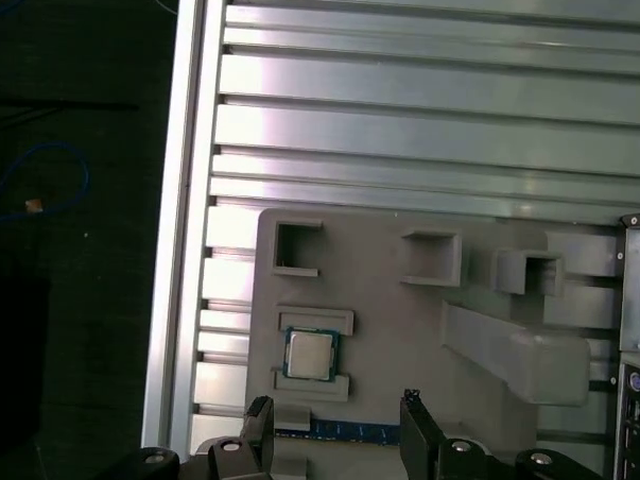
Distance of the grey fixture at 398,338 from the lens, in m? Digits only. 0.312
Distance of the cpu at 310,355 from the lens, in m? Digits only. 0.297
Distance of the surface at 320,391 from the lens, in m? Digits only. 0.300
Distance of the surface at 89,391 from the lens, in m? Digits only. 1.153
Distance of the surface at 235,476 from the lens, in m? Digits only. 0.090
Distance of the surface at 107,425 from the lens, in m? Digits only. 1.148
